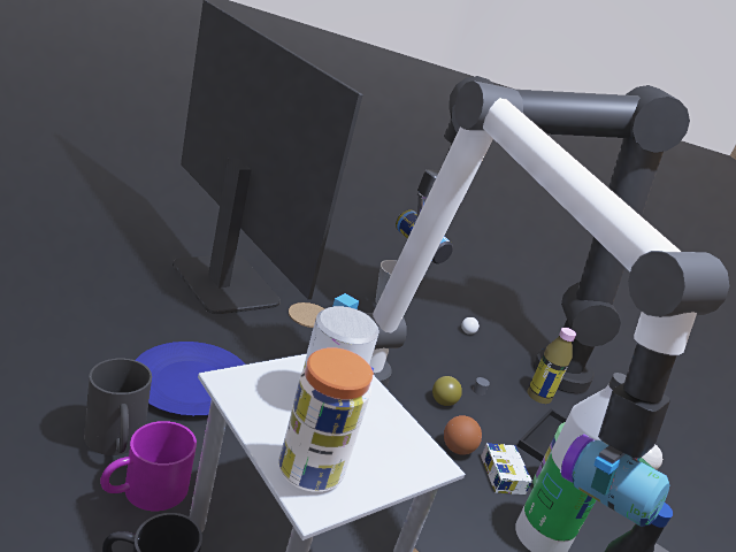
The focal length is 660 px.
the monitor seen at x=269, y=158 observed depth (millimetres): 1261
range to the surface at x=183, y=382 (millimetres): 1141
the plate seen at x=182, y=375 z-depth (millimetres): 1156
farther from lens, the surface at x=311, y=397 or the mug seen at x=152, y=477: mug seen at x=152, y=477
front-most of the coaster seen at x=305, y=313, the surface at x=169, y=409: surface at x=169, y=409
